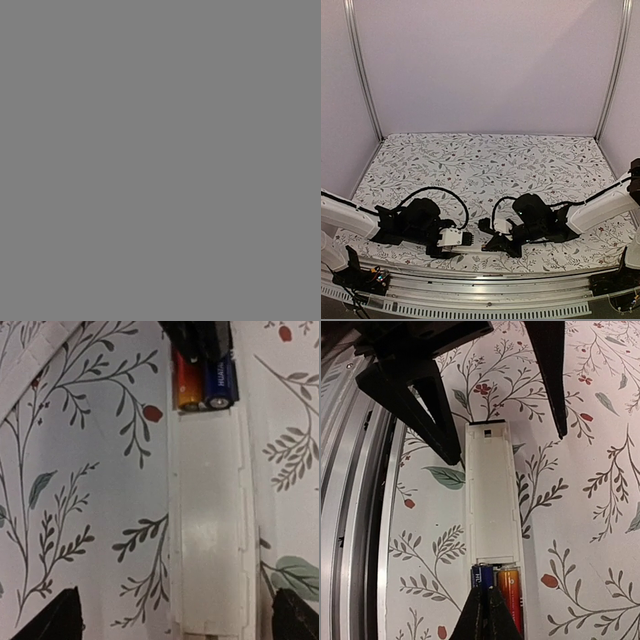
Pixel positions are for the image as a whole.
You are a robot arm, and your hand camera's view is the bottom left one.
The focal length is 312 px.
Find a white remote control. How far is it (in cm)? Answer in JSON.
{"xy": [211, 534], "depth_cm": 9.5}
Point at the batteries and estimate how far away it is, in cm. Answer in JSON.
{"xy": [205, 384], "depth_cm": 10.5}
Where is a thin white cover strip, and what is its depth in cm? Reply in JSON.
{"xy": [24, 379], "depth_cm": 17.9}
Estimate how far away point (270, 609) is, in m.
0.10
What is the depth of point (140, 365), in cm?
14.9
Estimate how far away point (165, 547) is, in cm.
12.5
